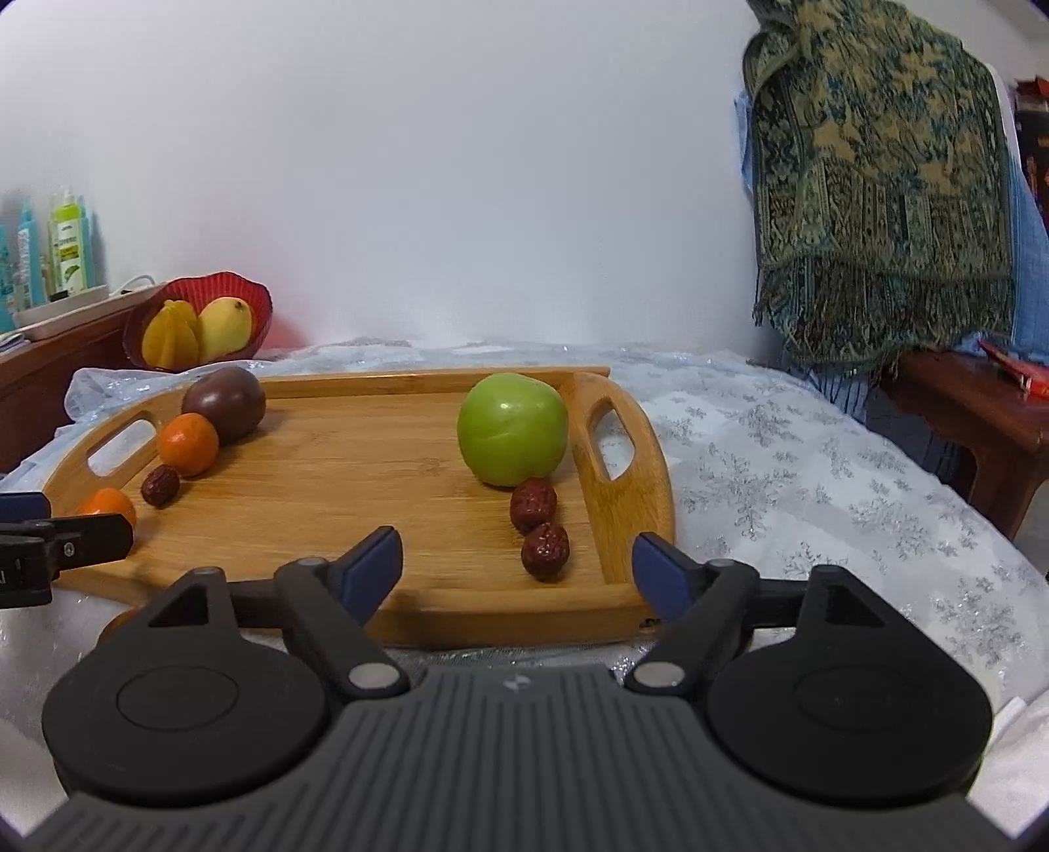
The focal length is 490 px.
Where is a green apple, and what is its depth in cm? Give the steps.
Pixel: (511, 430)
Opposite edges: (457, 429), (567, 429)
Size in pixels = 567 − 457 = 110 px
Actual size ≈ 5.7 cm
Depth = focal length × actual size / size in pixels = 490 × 5.7 / 110 = 25.4 cm
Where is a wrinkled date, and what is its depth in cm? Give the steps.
Pixel: (544, 551)
Opposite edges: (530, 573), (561, 526)
Size in pixels = √((561 − 530)² + (573 − 526)²) = 56 px
Actual size ≈ 2.3 cm
Depth = focal length × actual size / size in pixels = 490 × 2.3 / 56 = 20.1 cm
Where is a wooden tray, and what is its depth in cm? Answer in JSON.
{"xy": [351, 453], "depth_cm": 29.6}
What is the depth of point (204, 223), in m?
0.624
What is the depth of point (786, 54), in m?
0.477
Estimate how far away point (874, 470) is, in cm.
29.0
